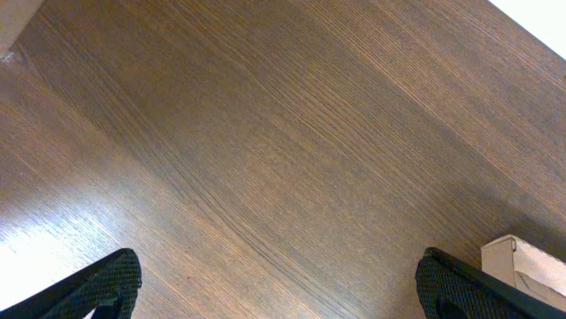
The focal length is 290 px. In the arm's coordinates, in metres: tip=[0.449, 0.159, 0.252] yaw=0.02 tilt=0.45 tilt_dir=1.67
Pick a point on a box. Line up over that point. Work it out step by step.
Box: at (531, 267)
Where the gripper would land: (291, 187)
Offset right in the picture ≈ 0.265 m
Offset up in the picture ≈ -0.081 m
Picture right, in the arm's axes = (cos(yaw), sin(yaw)) = (cos(0.02), sin(0.02)) = (1.000, 0.020)
Picture up, in the arm's axes = (-sin(yaw), cos(yaw)) = (-0.020, 1.000)
Move = offset right * picture right + offset up * picture up = 0.265 * (1.000, 0.020) + (-0.081) * (-0.020, 1.000) = (0.267, -0.076) m
New position = tip + move = (0.449, 0.159) + (0.267, -0.076) = (0.716, 0.083) m
Distance to move = sqrt(0.267^2 + (-0.076)^2) = 0.278 m
Already lined up (within 0.02 m)? 0.278 >= 0.02, so no
